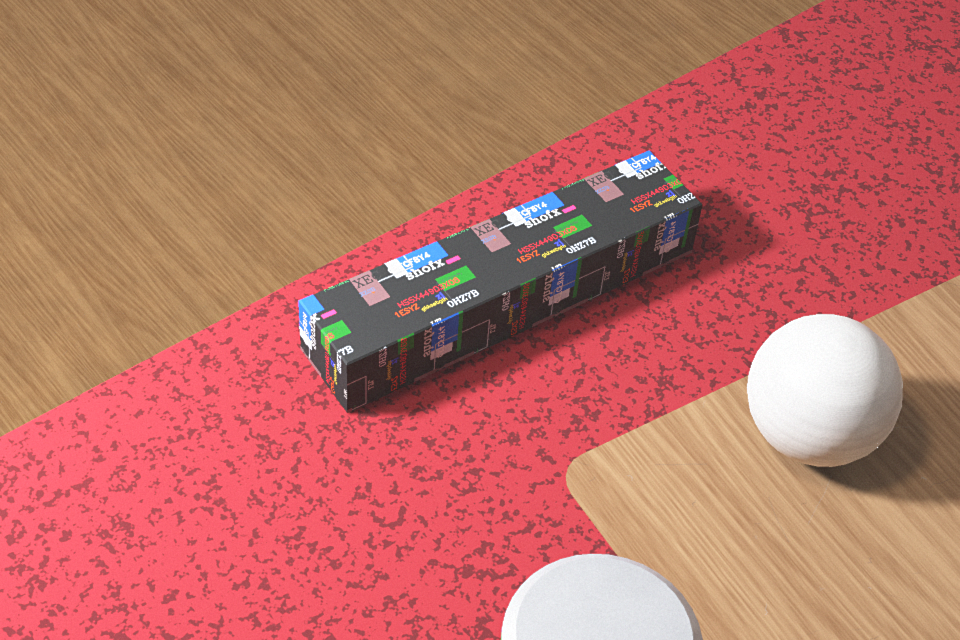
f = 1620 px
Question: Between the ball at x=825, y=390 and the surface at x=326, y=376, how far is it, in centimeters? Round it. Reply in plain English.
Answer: Approximately 22 cm.

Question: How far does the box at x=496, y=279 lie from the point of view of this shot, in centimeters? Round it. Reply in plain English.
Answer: Somewhere near 74 cm.

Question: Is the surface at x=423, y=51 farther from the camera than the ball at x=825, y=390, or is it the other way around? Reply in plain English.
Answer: I'd go with the surface at x=423, y=51.

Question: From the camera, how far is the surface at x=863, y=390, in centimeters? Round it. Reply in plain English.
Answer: Approximately 68 cm.

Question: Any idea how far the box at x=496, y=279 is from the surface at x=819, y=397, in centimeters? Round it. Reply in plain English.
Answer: About 16 cm, straight-line.

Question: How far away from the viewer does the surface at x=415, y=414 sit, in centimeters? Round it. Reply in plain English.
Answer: Estimated at 73 cm.

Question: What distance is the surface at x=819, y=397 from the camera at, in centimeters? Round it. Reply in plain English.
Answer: Around 68 cm.

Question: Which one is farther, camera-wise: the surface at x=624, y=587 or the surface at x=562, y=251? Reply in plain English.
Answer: The surface at x=562, y=251 is deeper.

